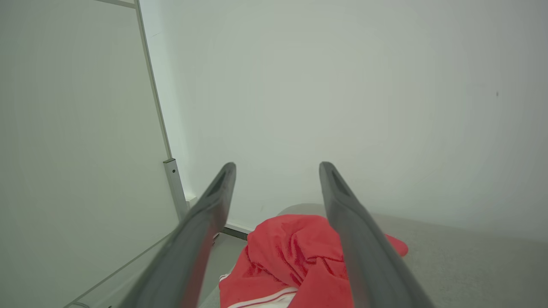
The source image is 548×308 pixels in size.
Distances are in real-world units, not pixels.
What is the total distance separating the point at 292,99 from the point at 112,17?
63.3cm

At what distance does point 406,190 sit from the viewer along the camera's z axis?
546mm

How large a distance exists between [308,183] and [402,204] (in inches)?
10.56

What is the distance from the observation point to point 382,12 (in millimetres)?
462

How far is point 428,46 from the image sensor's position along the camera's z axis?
444mm

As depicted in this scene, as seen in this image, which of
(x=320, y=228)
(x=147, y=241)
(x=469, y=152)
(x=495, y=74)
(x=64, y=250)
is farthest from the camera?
(x=147, y=241)

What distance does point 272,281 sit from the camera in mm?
291

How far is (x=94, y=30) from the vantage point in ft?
1.919

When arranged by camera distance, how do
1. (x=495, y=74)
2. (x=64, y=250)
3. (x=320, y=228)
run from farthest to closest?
(x=64, y=250)
(x=495, y=74)
(x=320, y=228)

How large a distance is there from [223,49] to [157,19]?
1.071 ft

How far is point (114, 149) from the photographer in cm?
67.6

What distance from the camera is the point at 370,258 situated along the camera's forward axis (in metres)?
0.063

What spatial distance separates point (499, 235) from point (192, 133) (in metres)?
1.008

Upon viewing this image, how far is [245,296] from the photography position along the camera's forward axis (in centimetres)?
29.6

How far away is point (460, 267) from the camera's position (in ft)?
1.007

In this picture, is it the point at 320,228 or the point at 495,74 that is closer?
the point at 320,228

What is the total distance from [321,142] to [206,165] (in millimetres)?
491

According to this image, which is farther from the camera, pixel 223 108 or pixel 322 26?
pixel 223 108

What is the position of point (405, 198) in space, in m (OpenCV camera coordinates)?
(0.358, 0.097, 0.551)

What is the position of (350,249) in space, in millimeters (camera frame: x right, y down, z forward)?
(28, 31, 74)

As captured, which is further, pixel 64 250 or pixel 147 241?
pixel 147 241

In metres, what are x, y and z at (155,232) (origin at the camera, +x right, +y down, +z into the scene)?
(-0.492, 0.285, 0.837)

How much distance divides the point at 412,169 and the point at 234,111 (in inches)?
22.47
